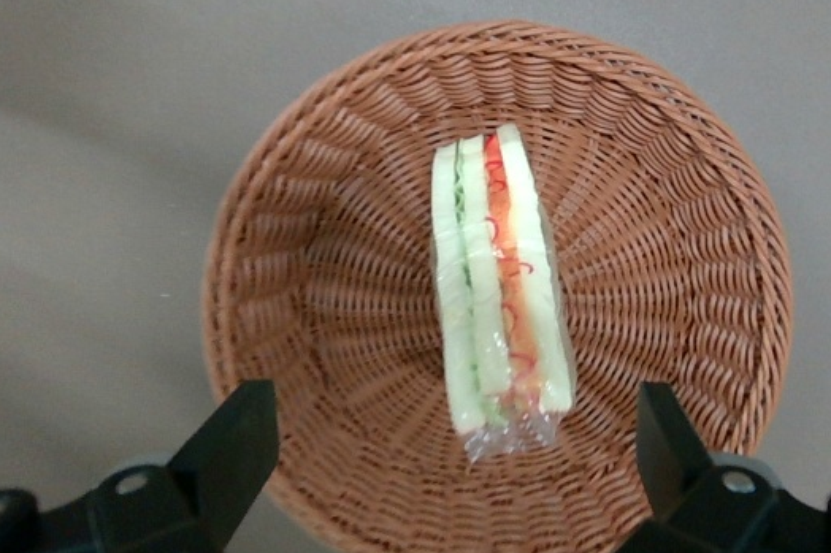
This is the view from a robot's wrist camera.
Input: Left or right in the image: which way should the basket located at x=670, y=241 be moved to line up with the gripper?
(A) left
(B) right
Output: A
Input: So in this shot, is the black machine located at x=173, y=515 right or left of the basket located at x=670, y=241?
(A) right
(B) left
Output: B
Input: If a person carried the black machine located at x=173, y=515 to the basket located at x=670, y=241, would they be moving it farther from the camera or closer to the camera?
(A) closer
(B) farther
Output: B
Input: In the image, to move the basket located at x=670, y=241 to the black machine located at x=173, y=515, is the direction down or up?
(A) down
(B) up
Output: A
